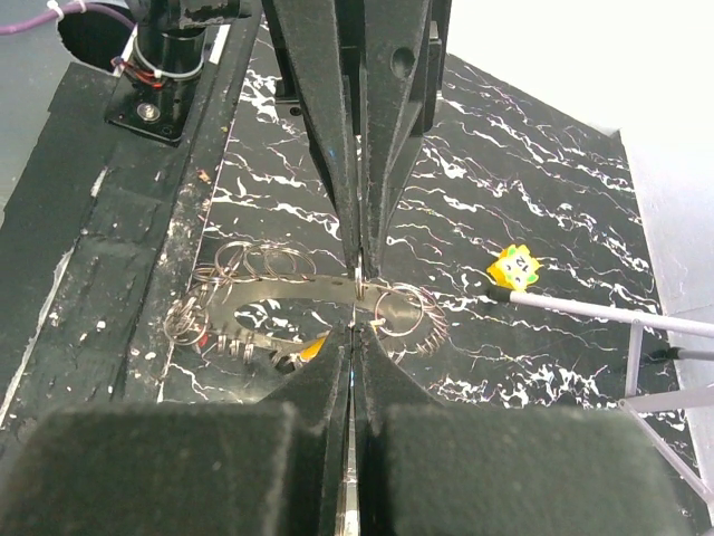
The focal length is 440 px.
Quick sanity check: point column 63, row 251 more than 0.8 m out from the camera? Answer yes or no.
no
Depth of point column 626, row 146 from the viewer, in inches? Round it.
about 33 in
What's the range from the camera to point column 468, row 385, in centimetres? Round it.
about 48 cm
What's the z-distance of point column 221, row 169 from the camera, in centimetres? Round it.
about 45 cm
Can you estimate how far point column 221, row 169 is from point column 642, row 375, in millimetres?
about 628 mm
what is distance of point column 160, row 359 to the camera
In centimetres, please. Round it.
about 36 cm
